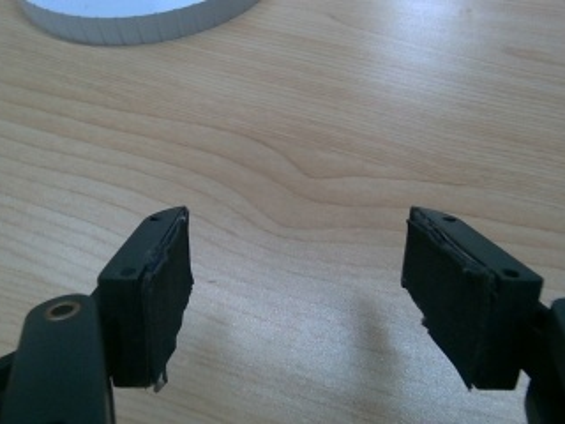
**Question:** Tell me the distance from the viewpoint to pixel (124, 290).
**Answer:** 65 mm

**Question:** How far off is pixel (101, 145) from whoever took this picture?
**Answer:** 163 mm

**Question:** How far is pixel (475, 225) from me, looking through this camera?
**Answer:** 144 mm

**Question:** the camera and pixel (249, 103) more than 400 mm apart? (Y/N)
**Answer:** N

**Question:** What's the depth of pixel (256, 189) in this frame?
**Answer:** 152 mm

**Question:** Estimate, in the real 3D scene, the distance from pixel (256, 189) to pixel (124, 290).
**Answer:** 91 mm

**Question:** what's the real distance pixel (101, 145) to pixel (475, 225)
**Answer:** 155 mm

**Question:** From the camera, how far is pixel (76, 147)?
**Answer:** 163 mm

